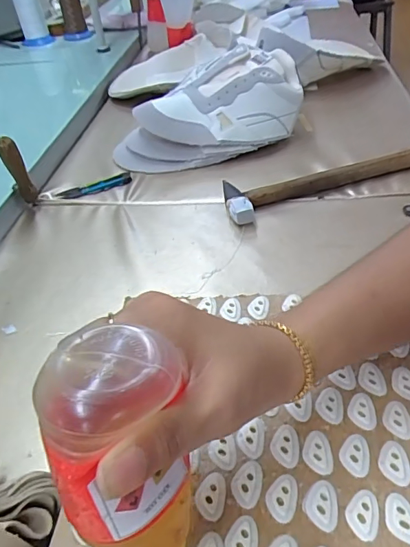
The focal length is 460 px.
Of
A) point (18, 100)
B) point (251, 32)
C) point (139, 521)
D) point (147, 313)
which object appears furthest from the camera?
point (18, 100)

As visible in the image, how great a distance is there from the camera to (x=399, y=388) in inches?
12.00

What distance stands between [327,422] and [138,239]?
0.289m

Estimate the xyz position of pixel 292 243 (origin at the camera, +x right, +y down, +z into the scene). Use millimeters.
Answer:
(91, -31, 474)

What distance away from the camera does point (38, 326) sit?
41.3cm

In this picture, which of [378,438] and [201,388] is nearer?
[201,388]

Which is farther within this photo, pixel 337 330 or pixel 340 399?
pixel 340 399

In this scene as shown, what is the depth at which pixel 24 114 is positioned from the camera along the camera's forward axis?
1181 mm

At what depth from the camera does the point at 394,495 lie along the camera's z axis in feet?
0.838

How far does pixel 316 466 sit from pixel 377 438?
4.3cm

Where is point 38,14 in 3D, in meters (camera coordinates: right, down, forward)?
(-0.383, -0.596, 1.043)

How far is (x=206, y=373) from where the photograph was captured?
191 millimetres

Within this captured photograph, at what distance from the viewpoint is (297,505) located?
0.847ft

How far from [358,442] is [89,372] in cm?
19.5

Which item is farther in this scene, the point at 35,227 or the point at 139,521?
the point at 35,227

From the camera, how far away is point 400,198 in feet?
1.672

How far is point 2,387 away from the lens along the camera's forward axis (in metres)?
0.373

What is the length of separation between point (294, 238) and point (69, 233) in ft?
0.822

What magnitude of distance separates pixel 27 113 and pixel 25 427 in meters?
1.042

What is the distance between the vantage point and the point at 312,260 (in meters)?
0.446

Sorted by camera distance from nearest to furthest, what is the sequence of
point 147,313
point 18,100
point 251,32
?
point 147,313
point 251,32
point 18,100

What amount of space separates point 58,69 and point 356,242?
0.877 meters

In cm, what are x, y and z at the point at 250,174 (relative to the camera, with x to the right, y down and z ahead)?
(5.9, -13.0, 59.7)
